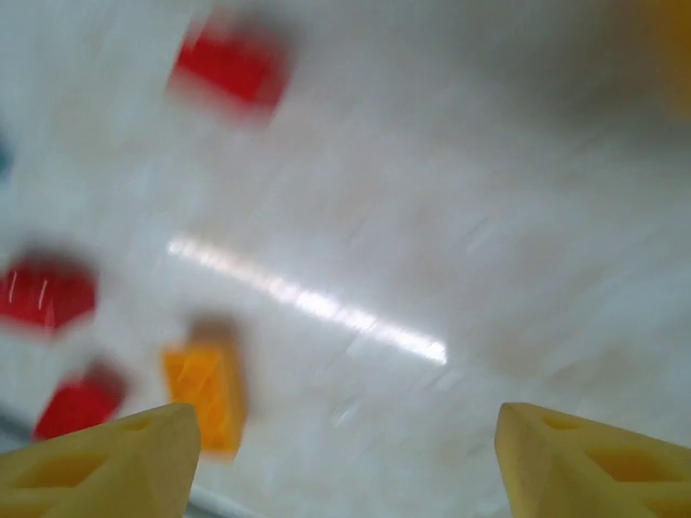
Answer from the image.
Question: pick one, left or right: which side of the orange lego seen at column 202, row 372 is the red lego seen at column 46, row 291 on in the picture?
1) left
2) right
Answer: 1) left

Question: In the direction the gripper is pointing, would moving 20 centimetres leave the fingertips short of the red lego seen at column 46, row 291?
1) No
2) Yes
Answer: 1) No

